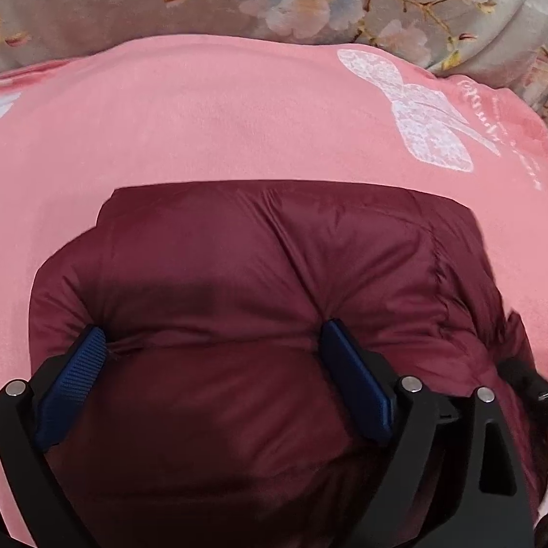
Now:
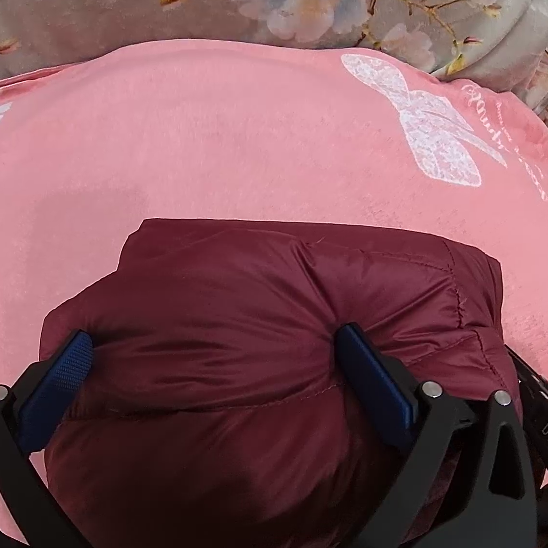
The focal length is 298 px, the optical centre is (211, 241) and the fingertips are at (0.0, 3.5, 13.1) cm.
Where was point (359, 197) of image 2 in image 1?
[353, 176]
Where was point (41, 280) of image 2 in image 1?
[44, 247]
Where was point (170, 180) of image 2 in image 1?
[172, 159]
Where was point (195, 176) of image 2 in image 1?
[196, 155]
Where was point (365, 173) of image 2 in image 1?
[359, 155]
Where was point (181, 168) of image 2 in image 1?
[183, 148]
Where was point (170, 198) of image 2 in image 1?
[171, 174]
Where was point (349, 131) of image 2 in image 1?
[345, 119]
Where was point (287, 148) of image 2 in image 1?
[287, 133]
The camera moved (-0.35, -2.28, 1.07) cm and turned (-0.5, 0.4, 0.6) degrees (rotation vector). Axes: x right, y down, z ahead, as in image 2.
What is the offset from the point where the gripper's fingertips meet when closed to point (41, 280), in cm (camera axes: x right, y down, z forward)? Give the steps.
Match in image 1: (44, 247)
Lens distortion: too large to triangulate
Estimated depth ≈ 18.0 cm
Right of the camera ≈ -11.7 cm
Down from the camera ≈ 2.7 cm
Offset = (right, down, depth) − fingertips = (-11.7, 2.7, 18.0) − (0.0, 3.5, 13.1) = (-11.7, -0.8, 4.9) cm
Between the fingers? no
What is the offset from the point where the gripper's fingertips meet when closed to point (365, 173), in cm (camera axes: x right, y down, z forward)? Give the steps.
Match in image 1: (359, 155)
Lens distortion: too large to triangulate
Estimated depth ≈ 22.3 cm
Right of the camera ≈ 13.0 cm
Down from the camera ≈ -5.7 cm
Offset = (right, down, depth) − fingertips = (13.0, -5.7, 22.3) − (0.0, 3.5, 13.1) = (13.0, -9.2, 9.2) cm
Between the fingers? no
